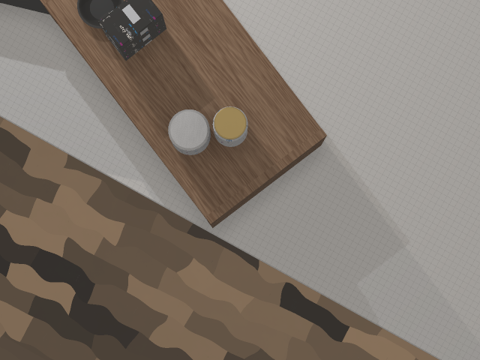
Along the camera's viewing axis, point [295, 163] is 3.26 meters out.
The 3D distance between point [295, 163] and the jar at [230, 126] comes to 0.35 meters.
From the lens, the box at [133, 25] is about 2.92 meters away.
